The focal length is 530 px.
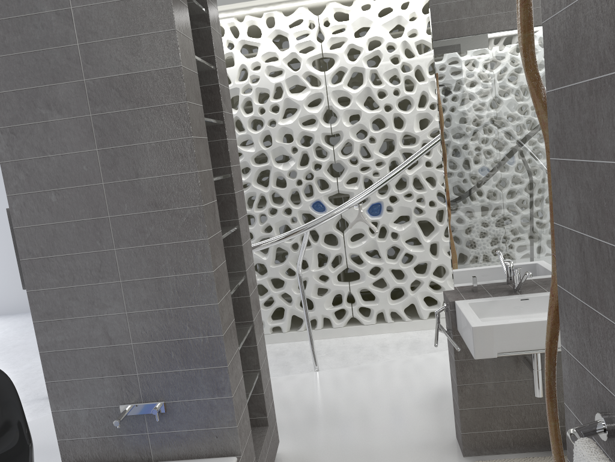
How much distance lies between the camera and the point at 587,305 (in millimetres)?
983

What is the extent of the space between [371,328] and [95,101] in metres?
3.73

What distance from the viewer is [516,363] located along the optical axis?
2.69 m

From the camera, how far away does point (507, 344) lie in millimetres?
2283

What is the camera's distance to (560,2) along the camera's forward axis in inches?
37.7

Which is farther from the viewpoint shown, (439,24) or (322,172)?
(322,172)

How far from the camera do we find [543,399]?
2.71 meters

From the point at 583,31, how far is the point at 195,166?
1488 mm

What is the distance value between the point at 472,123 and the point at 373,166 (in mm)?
2300

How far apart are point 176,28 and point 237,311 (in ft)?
4.61

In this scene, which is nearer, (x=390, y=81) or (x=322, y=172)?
(x=322, y=172)

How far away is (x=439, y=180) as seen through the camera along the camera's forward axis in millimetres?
4920

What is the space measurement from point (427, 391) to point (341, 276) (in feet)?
6.53

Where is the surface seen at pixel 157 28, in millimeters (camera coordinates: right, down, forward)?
(-565, -758, 1999)

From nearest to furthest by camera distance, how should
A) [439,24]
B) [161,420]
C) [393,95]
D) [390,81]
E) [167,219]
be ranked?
1. [167,219]
2. [161,420]
3. [439,24]
4. [393,95]
5. [390,81]

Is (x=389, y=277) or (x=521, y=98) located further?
(x=389, y=277)

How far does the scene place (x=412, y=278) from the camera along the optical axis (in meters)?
5.07

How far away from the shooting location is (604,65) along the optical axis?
2.69ft

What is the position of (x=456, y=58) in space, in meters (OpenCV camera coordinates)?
(0.73, -0.85, 2.61)

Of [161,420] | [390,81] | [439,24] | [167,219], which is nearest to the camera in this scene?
[167,219]

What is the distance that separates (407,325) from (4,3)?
13.7 feet

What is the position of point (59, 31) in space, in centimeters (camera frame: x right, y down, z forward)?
(-95, -76, 203)

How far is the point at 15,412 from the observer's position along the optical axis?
8.47 ft
